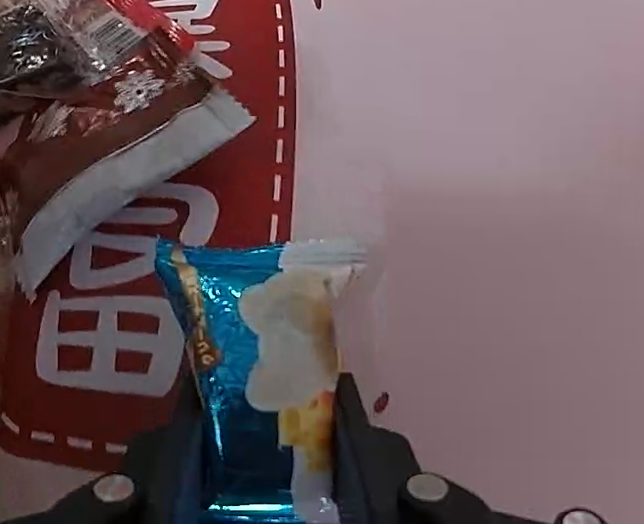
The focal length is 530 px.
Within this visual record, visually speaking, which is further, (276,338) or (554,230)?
(554,230)

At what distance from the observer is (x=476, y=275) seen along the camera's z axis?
145 mm

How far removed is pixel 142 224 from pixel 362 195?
65 mm

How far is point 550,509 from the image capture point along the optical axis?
121 mm

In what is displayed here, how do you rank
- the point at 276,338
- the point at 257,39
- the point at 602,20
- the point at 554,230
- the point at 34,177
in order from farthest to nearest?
the point at 602,20 > the point at 257,39 > the point at 554,230 > the point at 34,177 > the point at 276,338

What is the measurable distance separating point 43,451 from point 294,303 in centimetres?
7.9

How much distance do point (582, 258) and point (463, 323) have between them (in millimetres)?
48

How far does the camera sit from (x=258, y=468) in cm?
9.9

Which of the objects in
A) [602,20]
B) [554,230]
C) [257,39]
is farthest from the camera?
[602,20]

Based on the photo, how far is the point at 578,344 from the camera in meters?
0.14

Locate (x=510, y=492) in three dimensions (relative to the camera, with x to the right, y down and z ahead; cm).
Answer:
(5.1, 6.1, 12.3)

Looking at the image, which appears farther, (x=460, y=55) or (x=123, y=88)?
(x=460, y=55)

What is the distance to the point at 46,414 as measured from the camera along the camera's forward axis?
0.12m

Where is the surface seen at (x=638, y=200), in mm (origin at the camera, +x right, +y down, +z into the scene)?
(113, -21, 160)

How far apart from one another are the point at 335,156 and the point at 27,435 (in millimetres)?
121

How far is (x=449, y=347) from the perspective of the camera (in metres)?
0.14

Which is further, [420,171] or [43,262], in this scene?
[420,171]

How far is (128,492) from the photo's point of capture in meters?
0.07

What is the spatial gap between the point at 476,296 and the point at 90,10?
6.99 inches

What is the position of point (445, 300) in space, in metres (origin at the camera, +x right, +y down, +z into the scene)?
(0.034, 0.011, 0.142)

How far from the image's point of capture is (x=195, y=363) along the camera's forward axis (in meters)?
0.10

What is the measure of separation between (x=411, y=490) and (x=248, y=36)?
159mm

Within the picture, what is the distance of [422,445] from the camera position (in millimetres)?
126
